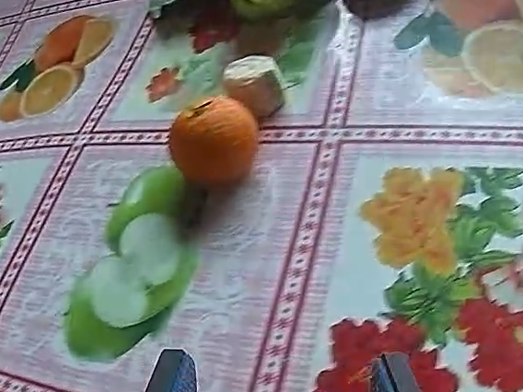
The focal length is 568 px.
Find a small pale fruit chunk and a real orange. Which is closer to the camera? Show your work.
Small pale fruit chunk: at (255, 84), depth ≈ 22.4 cm
Real orange: at (214, 142), depth ≈ 20.1 cm
Depths: 20.1 < 22.4
Answer: real orange
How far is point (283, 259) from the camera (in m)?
0.19
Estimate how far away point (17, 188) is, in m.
0.26
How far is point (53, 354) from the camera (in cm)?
19.1
